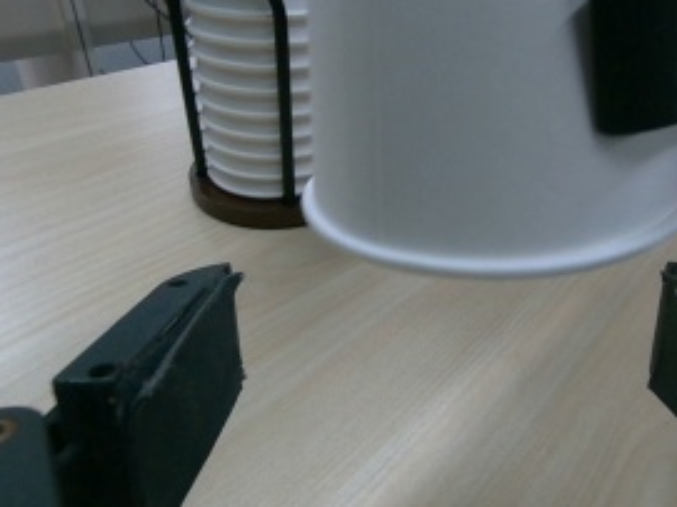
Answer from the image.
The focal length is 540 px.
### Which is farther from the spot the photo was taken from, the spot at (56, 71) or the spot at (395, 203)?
I think the spot at (56, 71).

